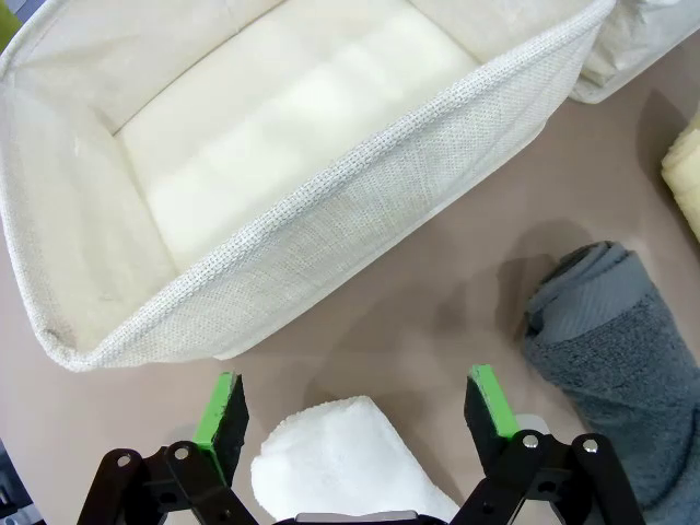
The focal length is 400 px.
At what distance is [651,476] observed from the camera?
0.150 metres

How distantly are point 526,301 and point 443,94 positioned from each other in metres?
0.163

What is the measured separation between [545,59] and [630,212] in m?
0.171

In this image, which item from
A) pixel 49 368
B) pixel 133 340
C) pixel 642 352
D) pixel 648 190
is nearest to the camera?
pixel 133 340

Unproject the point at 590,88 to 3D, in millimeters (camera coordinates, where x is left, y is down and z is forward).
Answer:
(-170, -128, 223)

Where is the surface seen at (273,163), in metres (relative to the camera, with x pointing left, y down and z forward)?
(0.050, -0.071, 0.256)

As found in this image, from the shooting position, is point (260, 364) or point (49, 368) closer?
point (260, 364)

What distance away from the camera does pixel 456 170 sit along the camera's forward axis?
0.170 metres

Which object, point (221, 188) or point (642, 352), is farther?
point (221, 188)

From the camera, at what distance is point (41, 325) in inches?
4.68

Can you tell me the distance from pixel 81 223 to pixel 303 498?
185 millimetres

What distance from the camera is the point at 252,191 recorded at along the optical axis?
25.5 centimetres

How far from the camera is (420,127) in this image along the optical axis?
110mm

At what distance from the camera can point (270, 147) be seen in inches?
10.13

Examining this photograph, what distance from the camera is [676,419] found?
0.468ft

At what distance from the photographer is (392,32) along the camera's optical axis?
0.837ft

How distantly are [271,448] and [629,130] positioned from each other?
318mm
